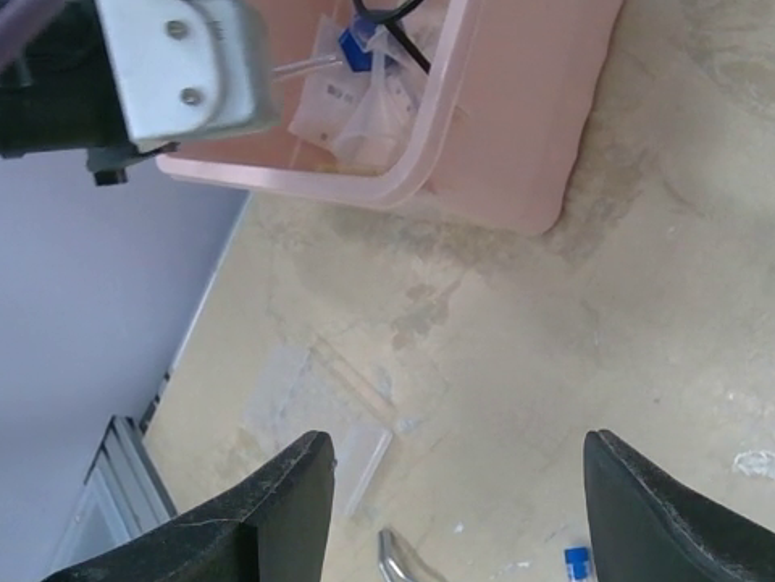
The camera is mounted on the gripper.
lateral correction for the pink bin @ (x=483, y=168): right
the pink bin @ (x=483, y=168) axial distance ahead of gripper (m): 0.223
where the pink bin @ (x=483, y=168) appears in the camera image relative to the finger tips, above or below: above
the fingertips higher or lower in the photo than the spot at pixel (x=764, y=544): higher
